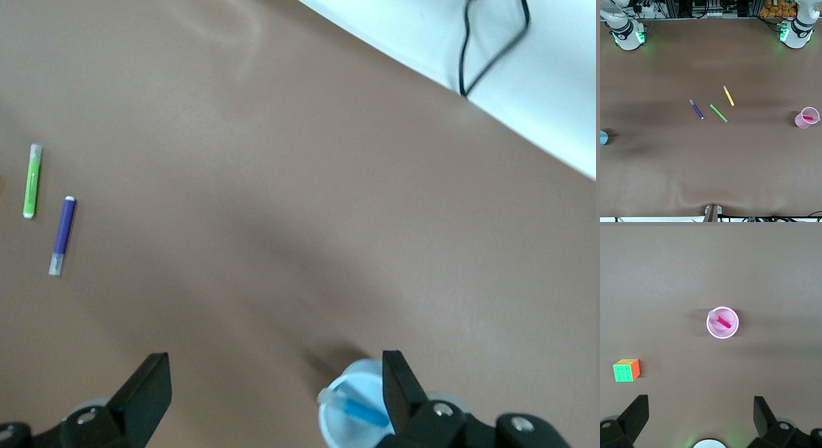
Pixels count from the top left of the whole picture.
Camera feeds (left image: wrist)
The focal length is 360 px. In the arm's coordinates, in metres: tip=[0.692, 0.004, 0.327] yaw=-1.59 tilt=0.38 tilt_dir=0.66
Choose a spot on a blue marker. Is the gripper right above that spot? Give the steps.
Blue marker: at (362, 410)
Spot straight below the gripper: (350, 311)
Gap right in the image ≈ 0.015 m
Gap up in the image ≈ -0.106 m
Image right, in the arm's axes = (cos(yaw), sin(yaw)) = (cos(-1.59), sin(-1.59)) = (-0.019, -1.000)
Image up, in the arm's axes = (-sin(yaw), cos(yaw)) = (1.000, -0.019)
Move = gap right × image right + gap up × image up = 0.015 × (-0.019, -1.000) + (-0.106) × (1.000, -0.019) = (-0.106, -0.013) m
Goal = tip + move = (0.692, 0.004) + (-0.106, -0.013) = (0.586, -0.009) m
Distance to move = √((-0.106)² + (-0.013)²) = 0.107 m
Lined up (within 0.02 m)? 0.107 ≥ 0.02, so no
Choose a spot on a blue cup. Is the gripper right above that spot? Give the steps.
Blue cup: at (336, 430)
Spot straight below the gripper: (350, 311)
Gap right in the image ≈ -0.014 m
Gap up in the image ≈ -0.124 m
Image right, in the arm's axes = (cos(yaw), sin(yaw)) = (cos(-1.59), sin(-1.59)) = (-0.019, -1.000)
Image up, in the arm's axes = (-sin(yaw), cos(yaw)) = (1.000, -0.019)
Move = gap right × image right + gap up × image up = -0.014 × (-0.019, -1.000) + (-0.124) × (1.000, -0.019) = (-0.124, 0.016) m
Goal = tip + move = (0.692, 0.004) + (-0.124, 0.016) = (0.568, 0.020) m
Distance to move = √((-0.124)² + 0.016²) = 0.125 m
Lined up (within 0.02 m)? 0.125 ≥ 0.02, so no
